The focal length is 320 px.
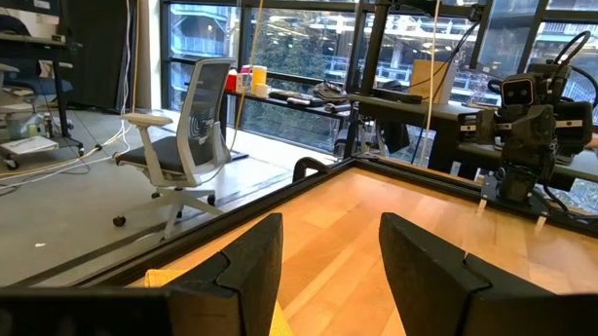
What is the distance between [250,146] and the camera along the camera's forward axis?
4033mm

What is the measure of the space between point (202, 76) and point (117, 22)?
3235 mm

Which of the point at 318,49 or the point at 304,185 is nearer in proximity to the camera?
the point at 304,185

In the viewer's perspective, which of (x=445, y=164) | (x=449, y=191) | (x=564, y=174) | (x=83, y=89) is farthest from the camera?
(x=83, y=89)

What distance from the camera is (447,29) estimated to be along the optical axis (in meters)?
2.887

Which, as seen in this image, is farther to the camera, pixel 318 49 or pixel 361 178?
pixel 318 49

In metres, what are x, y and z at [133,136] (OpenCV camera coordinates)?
(-1.967, -0.370, 3.766)

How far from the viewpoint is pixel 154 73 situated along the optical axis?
466.7 centimetres

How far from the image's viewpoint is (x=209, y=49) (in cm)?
449.5

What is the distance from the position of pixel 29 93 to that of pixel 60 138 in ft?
1.863

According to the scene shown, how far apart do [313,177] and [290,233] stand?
0.731 feet

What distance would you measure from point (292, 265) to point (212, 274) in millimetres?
348

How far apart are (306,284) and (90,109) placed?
5.163 m

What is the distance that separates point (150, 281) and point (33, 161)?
10.967ft

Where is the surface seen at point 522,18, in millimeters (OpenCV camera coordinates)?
(1932, -1295, 2691)

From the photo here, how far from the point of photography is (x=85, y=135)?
3.559 metres

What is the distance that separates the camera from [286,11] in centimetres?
377.4

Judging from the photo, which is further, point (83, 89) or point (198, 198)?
point (83, 89)

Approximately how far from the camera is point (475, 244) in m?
0.507

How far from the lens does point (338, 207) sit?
57.8cm

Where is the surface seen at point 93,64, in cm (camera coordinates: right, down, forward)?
(-256.2, -128.9, 395.3)

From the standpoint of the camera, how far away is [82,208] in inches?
84.11

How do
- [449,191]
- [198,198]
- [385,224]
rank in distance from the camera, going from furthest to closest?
[198,198] → [449,191] → [385,224]
